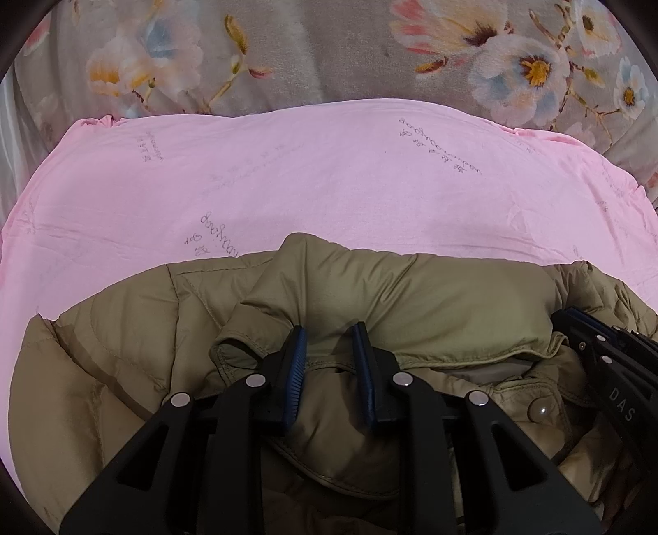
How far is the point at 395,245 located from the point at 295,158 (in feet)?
0.445

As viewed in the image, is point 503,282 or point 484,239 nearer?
point 503,282

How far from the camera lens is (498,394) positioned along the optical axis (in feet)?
0.293

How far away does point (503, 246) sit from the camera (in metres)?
0.163

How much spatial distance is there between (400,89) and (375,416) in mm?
410

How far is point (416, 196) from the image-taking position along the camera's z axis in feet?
0.638

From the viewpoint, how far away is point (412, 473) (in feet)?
0.131

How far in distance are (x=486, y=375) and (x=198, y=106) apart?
489mm

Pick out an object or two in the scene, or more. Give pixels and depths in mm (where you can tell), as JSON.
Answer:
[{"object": "olive-khaki padded jacket", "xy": [432, 301], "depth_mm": 112}, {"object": "pink sheet", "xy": [329, 177], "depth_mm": 212}, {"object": "snap button", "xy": [539, 410]}, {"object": "grey floral blanket", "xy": [329, 54], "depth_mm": 260}]

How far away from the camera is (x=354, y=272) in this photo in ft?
0.413

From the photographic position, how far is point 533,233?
0.169 meters

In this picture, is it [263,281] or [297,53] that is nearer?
[263,281]

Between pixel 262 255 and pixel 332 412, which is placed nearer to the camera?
pixel 332 412

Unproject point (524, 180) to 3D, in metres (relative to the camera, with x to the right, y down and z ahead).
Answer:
(0.224, -0.099, 0.212)

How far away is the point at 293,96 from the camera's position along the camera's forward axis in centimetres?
32.1

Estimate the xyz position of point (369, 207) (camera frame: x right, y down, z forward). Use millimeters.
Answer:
(32, -46, 189)

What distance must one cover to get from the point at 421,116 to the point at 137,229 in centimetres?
33.8

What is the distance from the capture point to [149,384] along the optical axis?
84 millimetres
